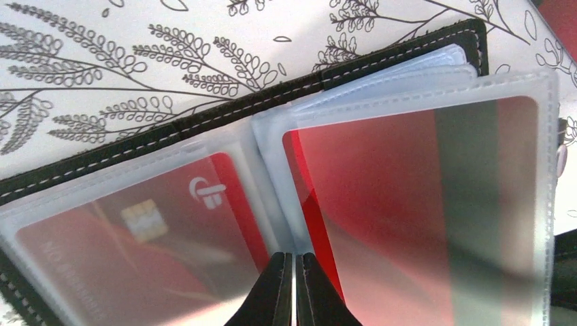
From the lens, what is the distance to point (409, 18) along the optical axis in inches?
3.55

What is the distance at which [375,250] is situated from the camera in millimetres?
89

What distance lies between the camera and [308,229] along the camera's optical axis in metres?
0.088

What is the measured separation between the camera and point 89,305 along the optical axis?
79mm

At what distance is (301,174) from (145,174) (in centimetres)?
4.1

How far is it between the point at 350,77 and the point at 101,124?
70 mm

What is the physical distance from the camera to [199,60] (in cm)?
7.8

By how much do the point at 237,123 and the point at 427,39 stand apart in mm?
65

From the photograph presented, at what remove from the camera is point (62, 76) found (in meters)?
0.071

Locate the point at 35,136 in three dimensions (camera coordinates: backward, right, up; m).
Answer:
(-0.073, -0.064, 0.006)

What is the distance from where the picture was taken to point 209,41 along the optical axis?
0.077 meters

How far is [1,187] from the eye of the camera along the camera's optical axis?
0.073 meters

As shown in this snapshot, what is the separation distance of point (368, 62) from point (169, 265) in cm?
8.3

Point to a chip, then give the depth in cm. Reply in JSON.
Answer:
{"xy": [150, 230], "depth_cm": 7.9}

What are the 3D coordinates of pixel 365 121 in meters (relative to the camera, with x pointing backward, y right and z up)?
(-0.077, 0.020, 0.011)
